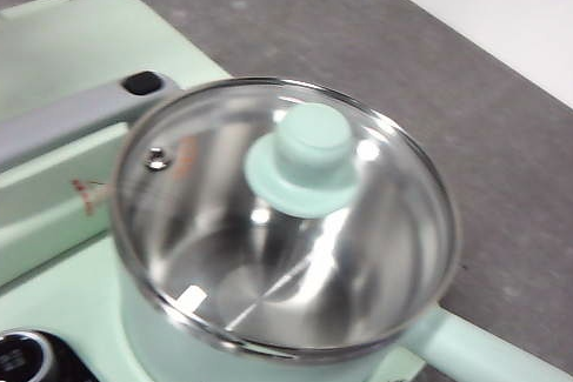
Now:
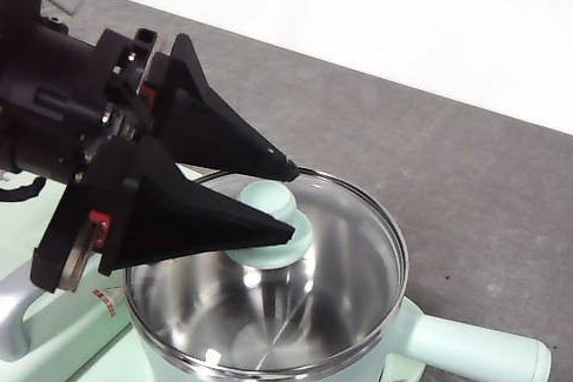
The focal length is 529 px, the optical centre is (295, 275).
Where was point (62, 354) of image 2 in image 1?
[18, 246]
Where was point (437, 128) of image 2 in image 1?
[493, 99]
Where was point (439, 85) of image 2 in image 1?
[508, 52]
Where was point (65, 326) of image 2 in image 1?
[28, 214]
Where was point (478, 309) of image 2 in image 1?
[488, 311]
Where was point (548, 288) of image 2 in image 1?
[567, 307]
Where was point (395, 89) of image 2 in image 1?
[459, 43]
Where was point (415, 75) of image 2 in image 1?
[486, 34]
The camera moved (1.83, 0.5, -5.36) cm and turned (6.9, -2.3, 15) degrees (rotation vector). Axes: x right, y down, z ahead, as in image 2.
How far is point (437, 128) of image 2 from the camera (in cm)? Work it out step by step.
Same point in image 1: (493, 99)
Lens distortion: small
Corrected for the turn = (493, 99) rotated by (-6.9, 2.3, -15) degrees = (466, 119)
Disparity in x = 466 − 437 = 29 px
Pixels from centre = 466 − 295 = 171 px
Depth = (focal length × move right − pixels from centre × move ahead) / disparity = (529 × 1.83 − 171 × (-5.36)) / 29 = (968.07 − (-916.56)) / 29 = 1884.63 / 29 = 65.0 cm
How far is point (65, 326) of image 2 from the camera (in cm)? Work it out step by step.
Same point in image 1: (28, 214)
Lens distortion: small
Corrected for the turn = (28, 214) rotated by (-6.9, 2.3, -15) degrees = (55, 345)
Disparity in y = 345 − 326 = 19 px
Pixels from centre = 345 − 275 = 70 px
Depth = (focal length × move down − pixels from centre × move ahead) / disparity = (529 × 0.5 − 70 × (-5.36)) / 19 = (264.5 − (-375.2)) / 19 = 639.7 / 19 = 33.7 cm
